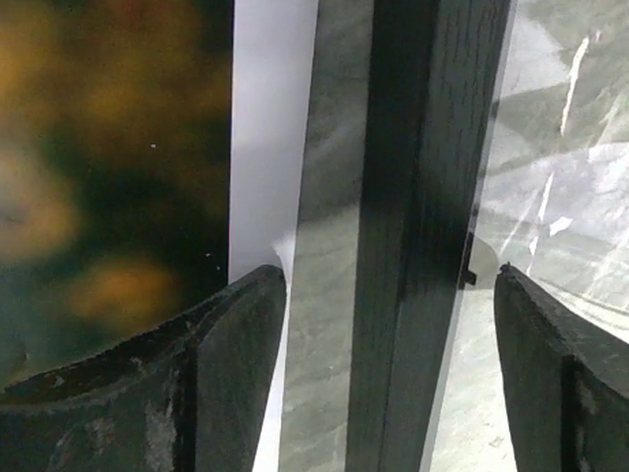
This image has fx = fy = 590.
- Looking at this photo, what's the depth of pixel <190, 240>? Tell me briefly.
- It's roughly 5.5 inches from the lens.
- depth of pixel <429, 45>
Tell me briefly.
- 4.2 inches, roughly.
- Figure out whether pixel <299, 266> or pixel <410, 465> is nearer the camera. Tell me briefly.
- Looks like pixel <299, 266>.
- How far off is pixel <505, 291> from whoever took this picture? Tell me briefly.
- Its depth is about 4.9 inches.
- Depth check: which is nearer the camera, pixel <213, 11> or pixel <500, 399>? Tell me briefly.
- Pixel <213, 11>.
